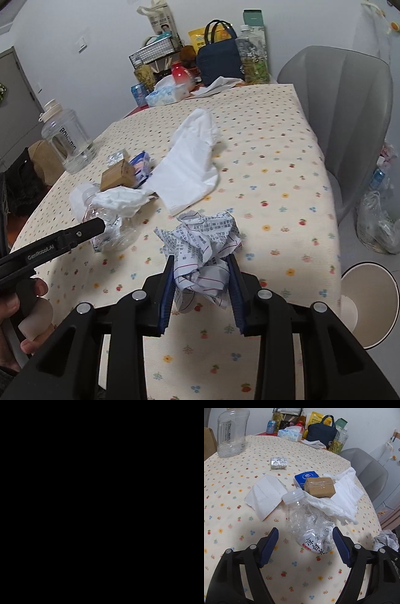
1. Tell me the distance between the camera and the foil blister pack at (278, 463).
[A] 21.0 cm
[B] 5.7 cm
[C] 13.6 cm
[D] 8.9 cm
A
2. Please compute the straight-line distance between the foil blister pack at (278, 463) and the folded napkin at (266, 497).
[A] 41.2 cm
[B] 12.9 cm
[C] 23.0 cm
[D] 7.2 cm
B
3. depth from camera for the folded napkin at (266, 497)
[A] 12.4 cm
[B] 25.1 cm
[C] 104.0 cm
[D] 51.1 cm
A
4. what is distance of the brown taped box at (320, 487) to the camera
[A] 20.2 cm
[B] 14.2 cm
B
